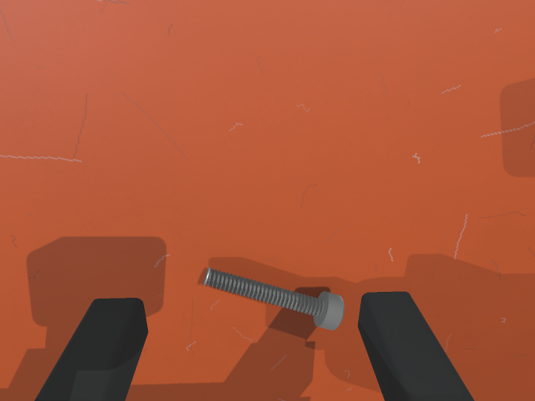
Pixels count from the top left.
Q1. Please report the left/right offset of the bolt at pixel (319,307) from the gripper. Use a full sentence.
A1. Centering the tool tip on the bolt at pixel (319,307) calls for a sideways translation of 2.1 centimetres right.

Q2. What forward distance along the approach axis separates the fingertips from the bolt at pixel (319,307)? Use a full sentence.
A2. Counting only the direction the gripper points, the bolt at pixel (319,307) is ahead of the jaw tips by 2.1 centimetres.

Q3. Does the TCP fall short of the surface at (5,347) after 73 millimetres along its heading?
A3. no

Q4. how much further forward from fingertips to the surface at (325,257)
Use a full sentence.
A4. Only counting the approach direction, the surface at (325,257) is forward of the fingertip plane by 2.9 centimetres.

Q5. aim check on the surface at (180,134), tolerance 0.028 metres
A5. no

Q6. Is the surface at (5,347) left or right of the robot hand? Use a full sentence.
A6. To bring the tool in line with the surface at (5,347), nudge it left.

